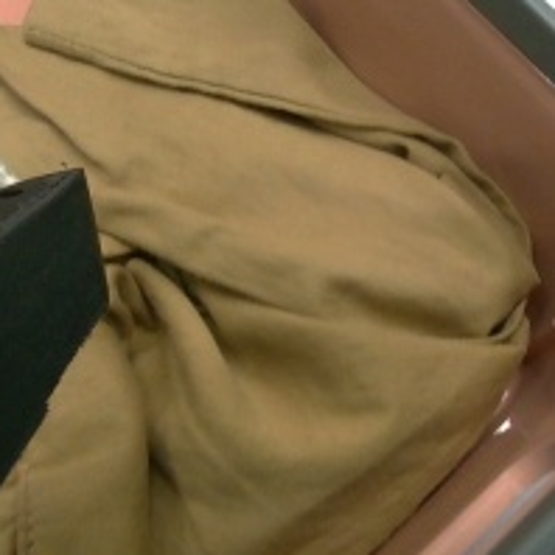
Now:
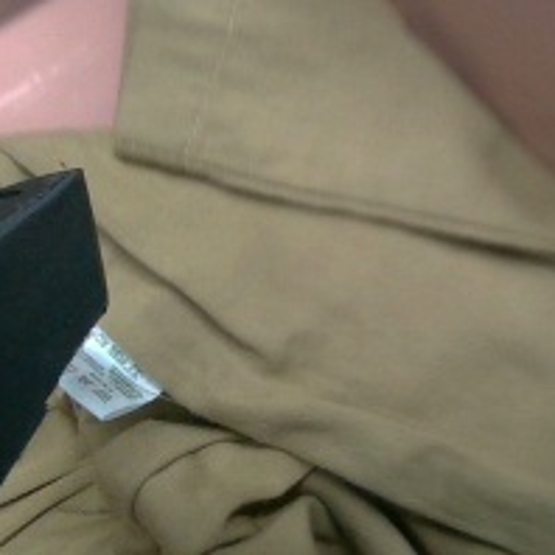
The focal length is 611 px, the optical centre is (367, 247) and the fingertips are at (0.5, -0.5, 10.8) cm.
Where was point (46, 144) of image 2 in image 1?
out of view
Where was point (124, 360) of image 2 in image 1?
out of view
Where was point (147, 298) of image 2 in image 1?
[27, 127]
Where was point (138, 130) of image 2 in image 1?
[43, 20]
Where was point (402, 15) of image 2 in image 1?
out of view
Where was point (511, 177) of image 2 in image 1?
[323, 76]
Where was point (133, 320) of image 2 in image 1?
[11, 139]
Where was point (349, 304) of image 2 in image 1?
[181, 143]
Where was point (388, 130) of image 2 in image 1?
[237, 40]
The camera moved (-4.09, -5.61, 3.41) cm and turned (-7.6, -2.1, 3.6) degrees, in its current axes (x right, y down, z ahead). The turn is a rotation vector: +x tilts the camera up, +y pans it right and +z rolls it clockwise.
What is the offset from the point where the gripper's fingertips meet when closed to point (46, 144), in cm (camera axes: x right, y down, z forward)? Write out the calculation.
Match in image 1: out of view, so can't triangulate
Depth ≈ 13.1 cm
Right of the camera = (x − centre x) × depth / focal length = (46 − 367) × 13.1 / 611 = -6.9 cm
Down from the camera = (y − centre y) × depth / focal length = (144 − 247) × 13.1 / 611 = -2.2 cm
Offset = (right, down, depth) − fingertips = (-6.9, -2.2, 13.1) − (0.5, -0.5, 10.8) = (-7.4, -1.7, 2.3) cm
Would the fingertips close on that exact spot? no
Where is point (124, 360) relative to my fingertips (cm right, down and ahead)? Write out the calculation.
Match in image 1: out of view, so can't triangulate
Depth ≈ 11.5 cm
Right of the camera = (x − centre x) × depth / focal length = (124 − 367) × 11.5 / 611 = -4.6 cm
Down from the camera = (y − centre y) × depth / focal length = (360 − 247) × 11.5 / 611 = 2.1 cm
Offset = (right, down, depth) − fingertips = (-4.6, 2.1, 11.5) − (0.5, -0.5, 10.8) = (-5.1, 2.6, 0.7) cm
Would the fingertips close on that exact spot? no
